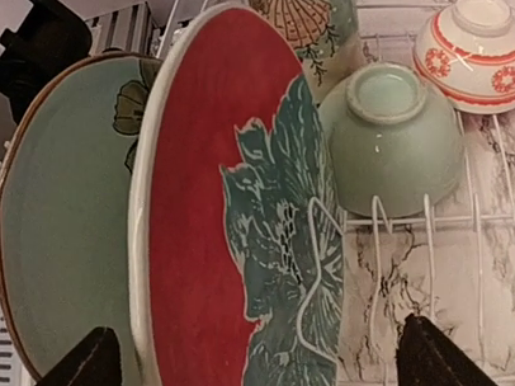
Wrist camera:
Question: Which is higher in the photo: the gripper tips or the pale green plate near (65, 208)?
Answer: The pale green plate near (65, 208)

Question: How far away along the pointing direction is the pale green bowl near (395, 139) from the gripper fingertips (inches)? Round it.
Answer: 7 inches

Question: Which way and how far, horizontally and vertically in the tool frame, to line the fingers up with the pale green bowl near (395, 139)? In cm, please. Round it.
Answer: 9 centimeters to the right and 3 centimeters down

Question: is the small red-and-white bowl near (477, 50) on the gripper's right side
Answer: Yes

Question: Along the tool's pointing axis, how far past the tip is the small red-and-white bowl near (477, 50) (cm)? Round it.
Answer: 23 centimeters

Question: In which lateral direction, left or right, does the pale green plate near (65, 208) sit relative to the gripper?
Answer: Left

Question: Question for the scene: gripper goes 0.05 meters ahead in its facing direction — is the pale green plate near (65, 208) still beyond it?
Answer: Yes

